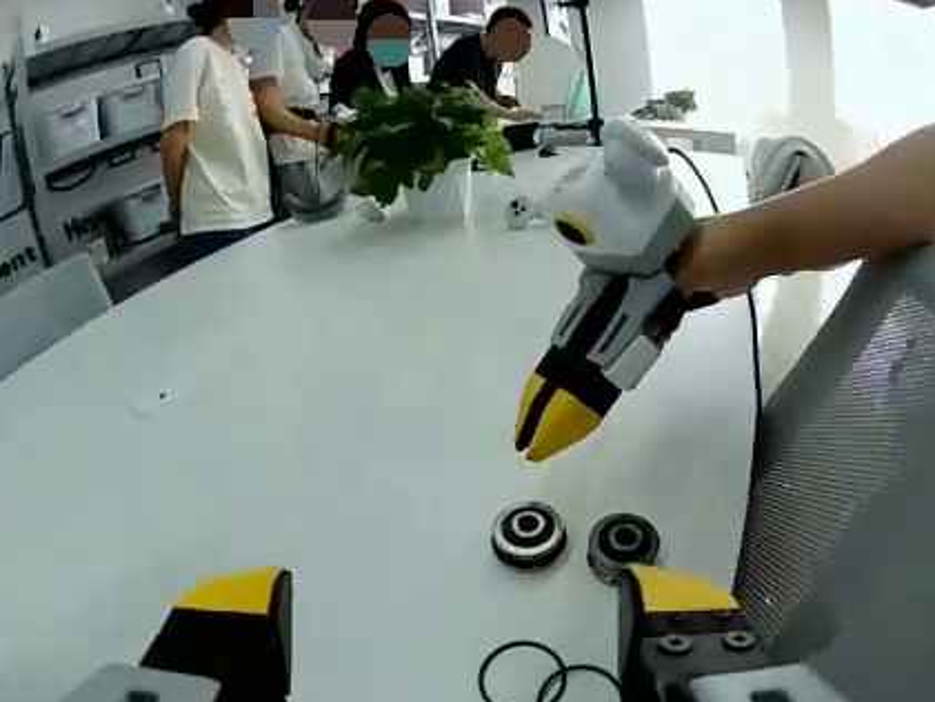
open gripper how much for the wheel at <529, 534>? Give it in centimeters. No need to be exact. Write numbers in words.
Four centimetres.
Do you think the potted plant at <411, 132> or the wheel at <529, 534> is closer to the camera?
The wheel.
